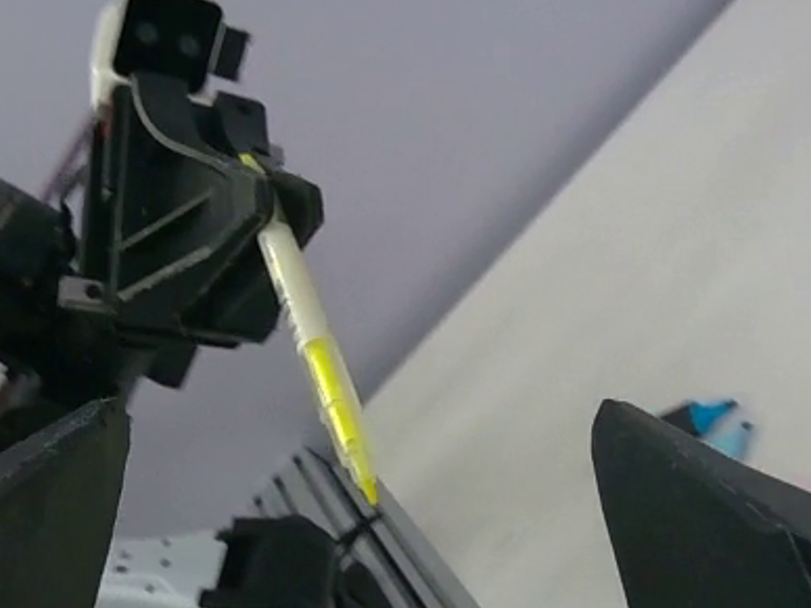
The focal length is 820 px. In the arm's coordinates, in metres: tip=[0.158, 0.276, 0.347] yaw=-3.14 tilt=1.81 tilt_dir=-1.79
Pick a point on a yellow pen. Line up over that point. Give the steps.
Yellow pen: at (333, 389)
Going straight down, the gripper lands: below the image
Offset right in the image ≈ -0.014 m
Offset up in the image ≈ 0.029 m
Image right, in the arm's axes = (cos(yaw), sin(yaw)) = (cos(-3.14), sin(-3.14)) = (-1.000, -0.002)
Image up, in the arm's axes = (-sin(yaw), cos(yaw)) = (0.002, -1.000)
Move = offset right * image right + offset up * image up = -0.014 * (-1.000, -0.002) + 0.029 * (0.002, -1.000) = (0.014, -0.029) m
Goal = tip + move = (0.158, 0.276) + (0.014, -0.029) = (0.172, 0.247) m
Distance to move = sqrt(0.014^2 + (-0.029)^2) = 0.032 m
Lined up before moving (within 0.02 m)? 0.032 >= 0.02, so no
